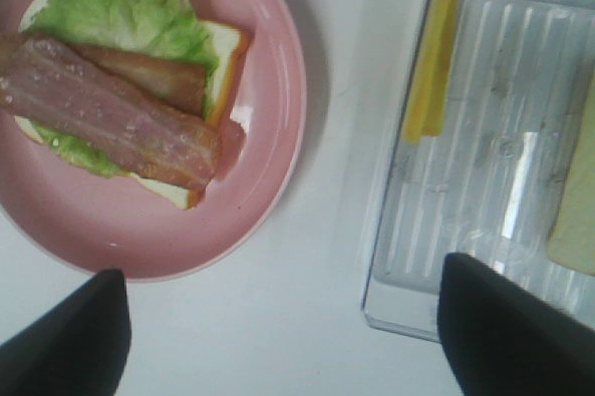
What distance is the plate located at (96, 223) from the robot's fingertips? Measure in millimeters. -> Roughly 229mm
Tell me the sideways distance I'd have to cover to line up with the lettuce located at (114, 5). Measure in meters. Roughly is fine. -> Left by 0.08m
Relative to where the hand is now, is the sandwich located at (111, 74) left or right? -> Left
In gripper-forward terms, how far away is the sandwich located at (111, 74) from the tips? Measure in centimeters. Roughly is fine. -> Roughly 18cm
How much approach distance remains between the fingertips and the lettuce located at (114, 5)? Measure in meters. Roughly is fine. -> Roughly 0.20m
